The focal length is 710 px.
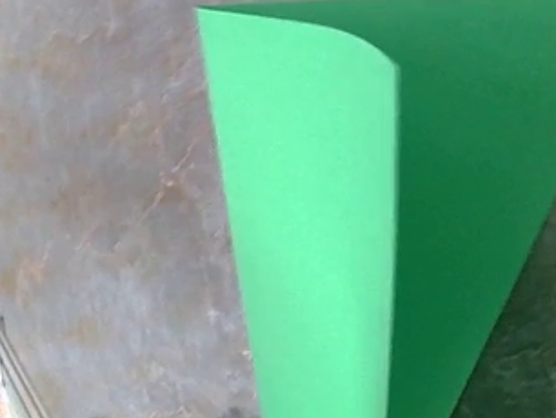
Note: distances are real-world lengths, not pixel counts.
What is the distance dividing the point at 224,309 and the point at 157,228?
0.059 meters

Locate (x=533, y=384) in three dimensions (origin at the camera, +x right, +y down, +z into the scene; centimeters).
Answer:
(4.4, 3.0, 11.6)

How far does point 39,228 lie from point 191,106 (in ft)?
0.920

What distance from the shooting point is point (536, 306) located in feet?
0.372

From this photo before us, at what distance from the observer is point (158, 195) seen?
26.9 cm

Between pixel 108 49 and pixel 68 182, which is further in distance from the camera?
pixel 68 182

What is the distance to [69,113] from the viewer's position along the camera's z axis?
1.185 feet

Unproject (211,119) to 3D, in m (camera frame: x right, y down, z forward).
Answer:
(-0.019, -0.026, 0.217)

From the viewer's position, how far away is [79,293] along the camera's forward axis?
1.339 feet

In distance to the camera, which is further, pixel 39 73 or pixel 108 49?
pixel 39 73

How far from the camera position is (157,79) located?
0.830ft

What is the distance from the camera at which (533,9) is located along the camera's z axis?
3.83 inches

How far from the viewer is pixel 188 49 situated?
22.6 cm

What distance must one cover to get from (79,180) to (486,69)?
297 millimetres

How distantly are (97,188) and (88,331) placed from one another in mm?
101

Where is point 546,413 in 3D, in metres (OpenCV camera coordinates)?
(0.046, 0.035, 0.114)

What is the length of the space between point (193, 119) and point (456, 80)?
0.457 feet

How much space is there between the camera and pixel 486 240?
11.1 centimetres

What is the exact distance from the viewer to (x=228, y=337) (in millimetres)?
231

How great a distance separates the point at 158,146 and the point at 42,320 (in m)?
0.303
